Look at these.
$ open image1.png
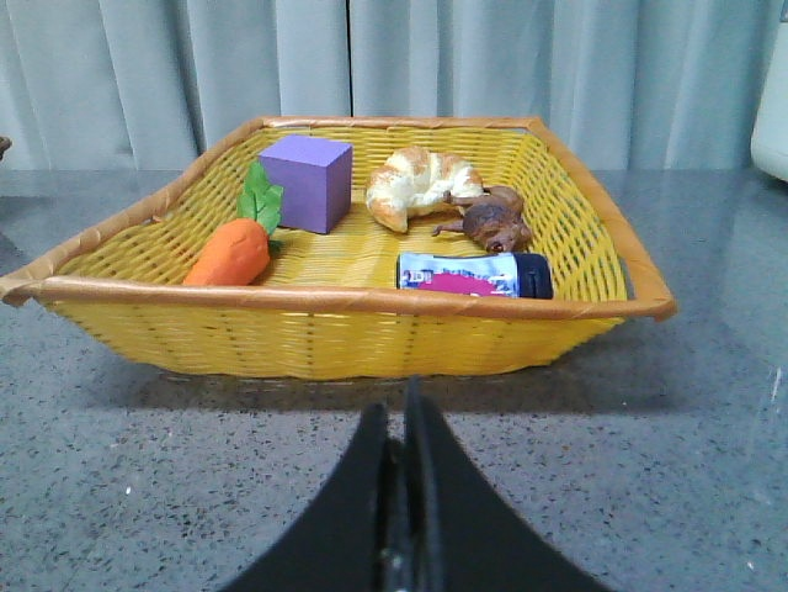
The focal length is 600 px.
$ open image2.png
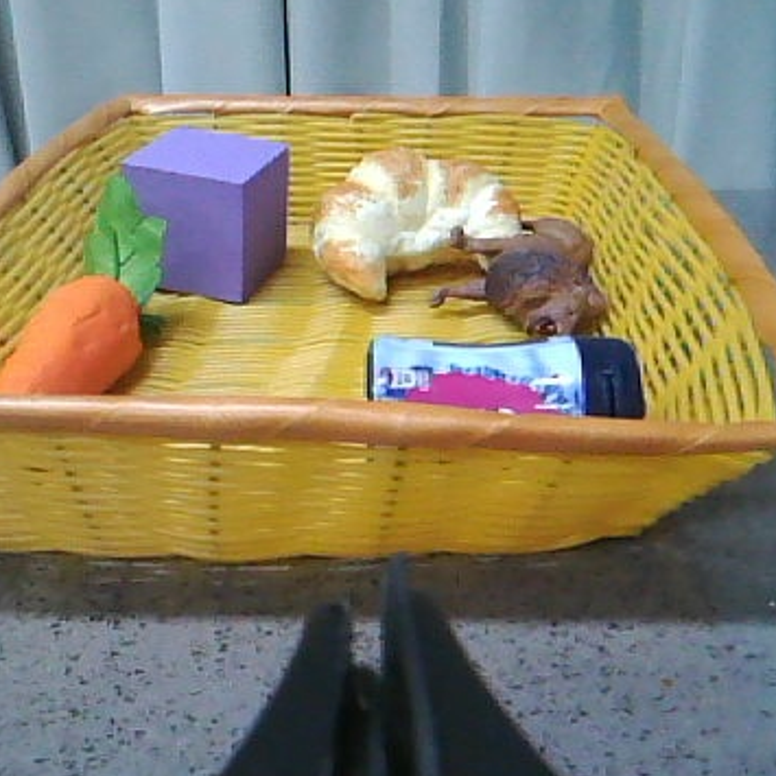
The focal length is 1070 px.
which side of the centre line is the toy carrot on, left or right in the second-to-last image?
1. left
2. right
1
